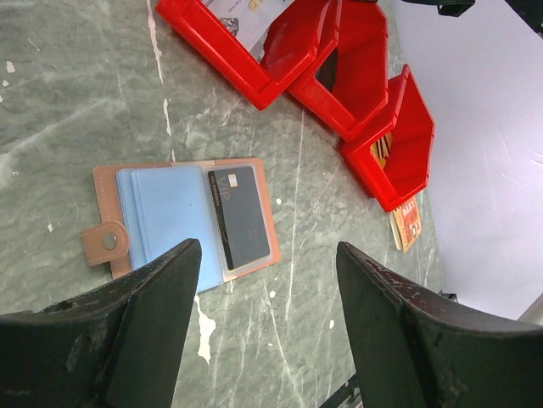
The longest measurement of the black VIP card at (234,191) is around 0.086 m.
The estimated depth of the black VIP card at (234,191) from the camera is 0.295 m.
